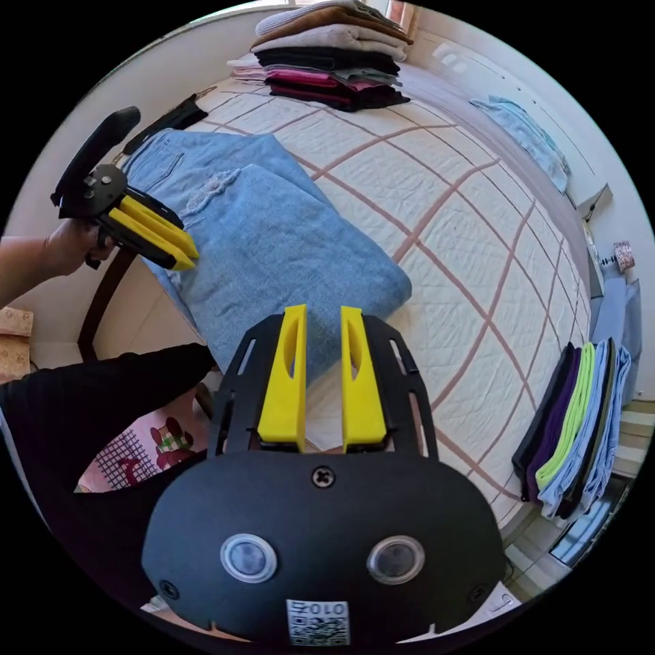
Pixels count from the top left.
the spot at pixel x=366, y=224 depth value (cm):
30
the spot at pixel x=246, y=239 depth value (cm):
23
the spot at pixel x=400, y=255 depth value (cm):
30
